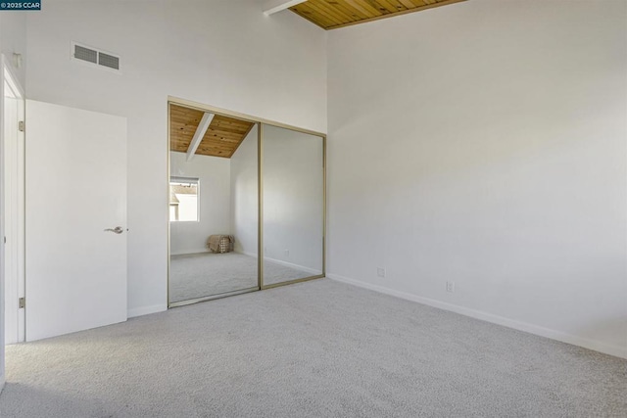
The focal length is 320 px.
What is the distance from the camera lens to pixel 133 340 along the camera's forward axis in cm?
269

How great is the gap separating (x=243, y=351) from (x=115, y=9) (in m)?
3.41

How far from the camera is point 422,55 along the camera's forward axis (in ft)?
12.5

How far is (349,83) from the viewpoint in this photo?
470 centimetres

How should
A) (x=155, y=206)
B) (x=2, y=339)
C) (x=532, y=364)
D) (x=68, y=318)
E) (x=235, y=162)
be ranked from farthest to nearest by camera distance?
(x=235, y=162), (x=155, y=206), (x=68, y=318), (x=532, y=364), (x=2, y=339)

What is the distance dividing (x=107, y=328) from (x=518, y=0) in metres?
4.88

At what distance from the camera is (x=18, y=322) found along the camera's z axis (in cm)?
261

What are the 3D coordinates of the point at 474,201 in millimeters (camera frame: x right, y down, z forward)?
(1688, -82, 3361)

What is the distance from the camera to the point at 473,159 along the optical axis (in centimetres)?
337

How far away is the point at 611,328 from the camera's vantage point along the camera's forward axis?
8.36ft

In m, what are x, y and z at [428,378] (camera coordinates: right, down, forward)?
(0.77, 1.14, 2.15)

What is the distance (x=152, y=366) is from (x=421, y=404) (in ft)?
5.94

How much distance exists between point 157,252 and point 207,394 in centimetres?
191

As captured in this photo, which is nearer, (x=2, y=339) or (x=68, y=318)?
(x=2, y=339)

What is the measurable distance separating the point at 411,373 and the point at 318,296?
1.94 metres

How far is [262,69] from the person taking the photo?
4.30 metres

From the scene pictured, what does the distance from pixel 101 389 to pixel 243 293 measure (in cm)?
218

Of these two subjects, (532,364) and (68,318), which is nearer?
(532,364)

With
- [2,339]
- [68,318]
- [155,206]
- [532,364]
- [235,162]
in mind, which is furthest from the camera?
[235,162]

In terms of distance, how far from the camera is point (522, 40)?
9.88ft

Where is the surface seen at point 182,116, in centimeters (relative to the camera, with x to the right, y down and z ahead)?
(-150, -106, 368)

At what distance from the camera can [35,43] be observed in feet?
8.99

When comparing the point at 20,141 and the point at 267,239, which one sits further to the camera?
the point at 267,239
